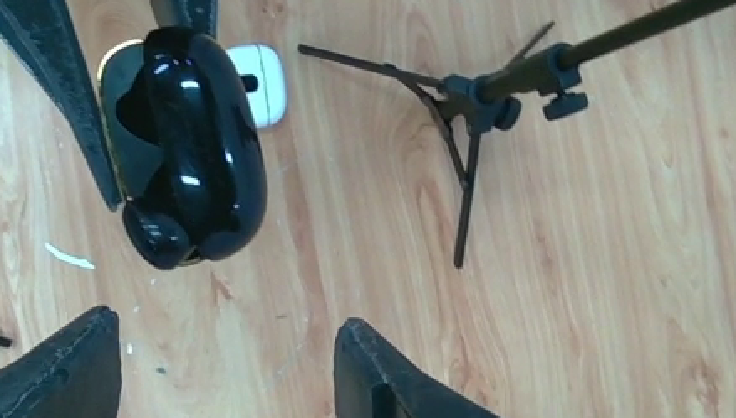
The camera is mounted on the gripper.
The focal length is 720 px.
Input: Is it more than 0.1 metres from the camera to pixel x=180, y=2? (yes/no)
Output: Yes
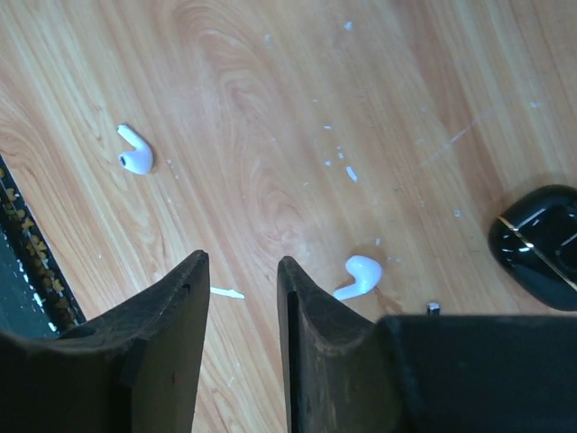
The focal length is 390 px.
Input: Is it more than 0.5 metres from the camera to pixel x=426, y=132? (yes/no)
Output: No
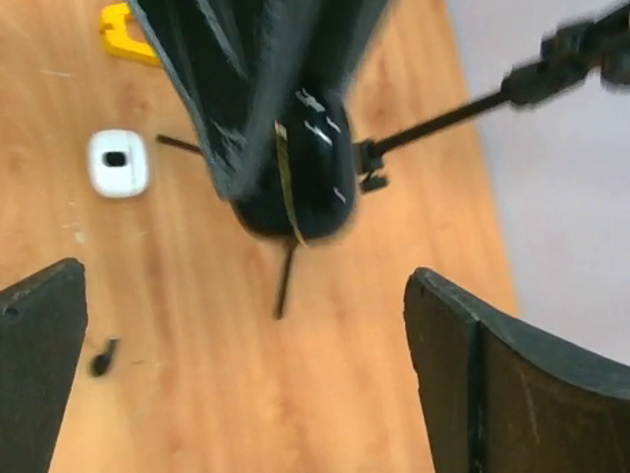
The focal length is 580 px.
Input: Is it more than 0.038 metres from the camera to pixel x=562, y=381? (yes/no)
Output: Yes
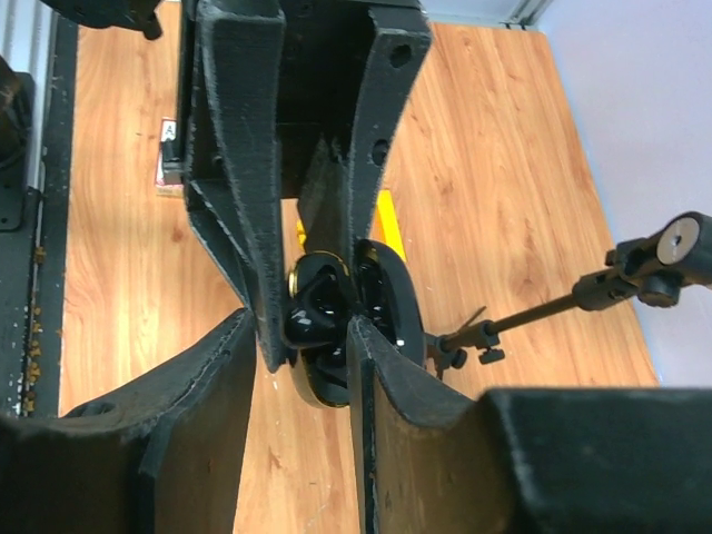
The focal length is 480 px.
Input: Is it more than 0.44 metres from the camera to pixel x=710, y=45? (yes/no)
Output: Yes
